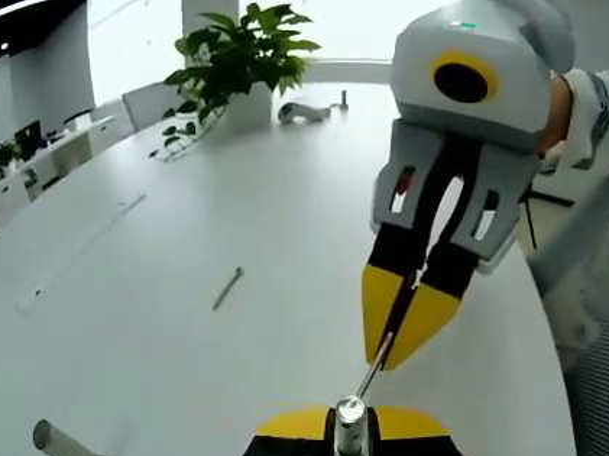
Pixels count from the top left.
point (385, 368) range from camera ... 130 mm
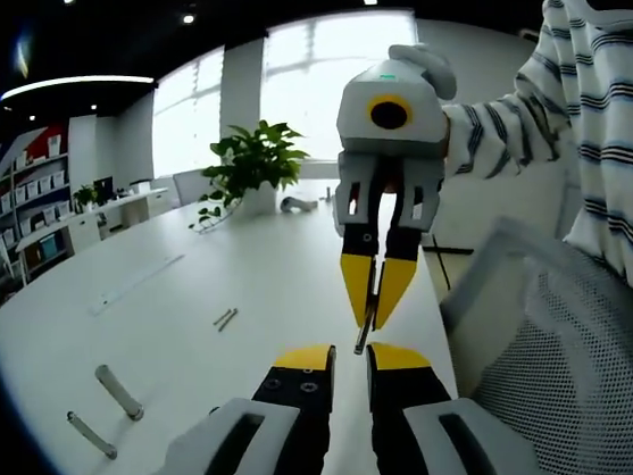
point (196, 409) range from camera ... 173 mm
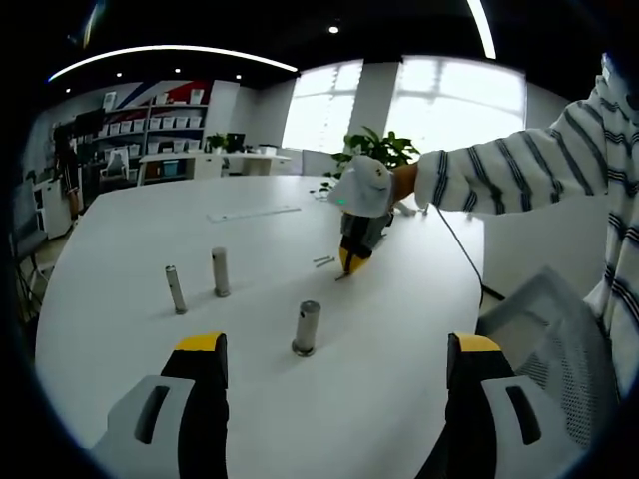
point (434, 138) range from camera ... 2118 mm
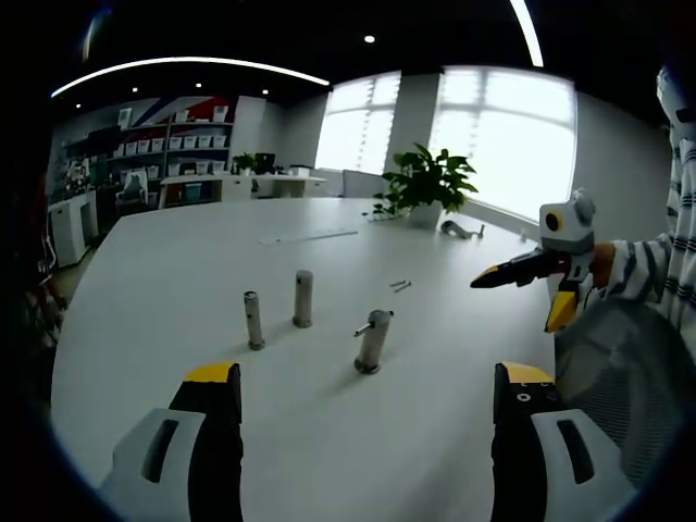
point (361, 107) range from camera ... 3242 mm
